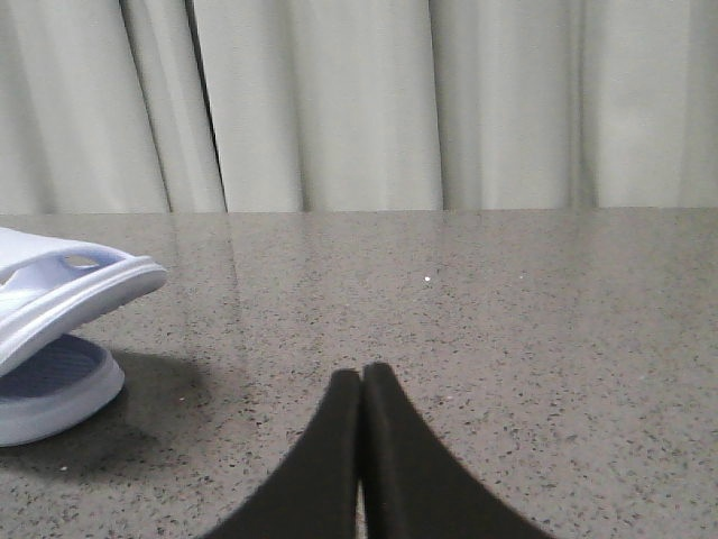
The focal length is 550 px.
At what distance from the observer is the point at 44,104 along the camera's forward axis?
697mm

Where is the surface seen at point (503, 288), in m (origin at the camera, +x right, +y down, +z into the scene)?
(0.106, 0.023, 0.416)

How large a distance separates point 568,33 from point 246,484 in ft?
1.757

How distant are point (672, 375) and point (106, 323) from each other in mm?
365

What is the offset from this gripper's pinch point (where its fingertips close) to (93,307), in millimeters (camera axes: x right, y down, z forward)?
(-107, -12, 101)

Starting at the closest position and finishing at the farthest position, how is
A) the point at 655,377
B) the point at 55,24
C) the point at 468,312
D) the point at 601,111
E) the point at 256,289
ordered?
the point at 655,377 < the point at 468,312 < the point at 256,289 < the point at 601,111 < the point at 55,24

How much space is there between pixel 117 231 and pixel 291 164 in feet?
0.686

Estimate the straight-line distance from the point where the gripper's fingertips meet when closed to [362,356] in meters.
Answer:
0.218

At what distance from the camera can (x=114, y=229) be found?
2.062ft

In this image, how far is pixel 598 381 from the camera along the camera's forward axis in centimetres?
29.5

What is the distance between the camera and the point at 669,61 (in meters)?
0.551

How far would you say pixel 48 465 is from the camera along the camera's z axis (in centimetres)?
25.7

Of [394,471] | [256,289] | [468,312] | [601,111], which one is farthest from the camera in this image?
[601,111]

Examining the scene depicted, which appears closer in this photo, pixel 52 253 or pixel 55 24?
pixel 52 253

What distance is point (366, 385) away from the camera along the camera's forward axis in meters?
0.103

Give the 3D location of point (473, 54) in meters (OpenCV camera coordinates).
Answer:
(0.117, -0.215, 0.585)

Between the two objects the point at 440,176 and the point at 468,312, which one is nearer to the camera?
the point at 468,312

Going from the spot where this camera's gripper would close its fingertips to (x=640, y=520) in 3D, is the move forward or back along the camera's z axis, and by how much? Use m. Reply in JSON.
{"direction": "forward", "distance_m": 0.092}

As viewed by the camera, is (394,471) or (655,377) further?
(655,377)

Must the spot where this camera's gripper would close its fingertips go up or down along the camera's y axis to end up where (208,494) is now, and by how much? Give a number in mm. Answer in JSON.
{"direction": "down", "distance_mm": 68}

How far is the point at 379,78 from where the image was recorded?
0.594m

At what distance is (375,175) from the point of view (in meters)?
0.642

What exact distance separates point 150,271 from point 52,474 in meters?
0.104

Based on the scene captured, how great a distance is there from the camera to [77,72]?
655 millimetres

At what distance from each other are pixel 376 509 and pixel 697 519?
7.46 inches

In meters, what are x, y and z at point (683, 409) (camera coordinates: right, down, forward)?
(0.156, 0.074, 0.270)

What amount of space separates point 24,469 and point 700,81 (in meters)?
0.639
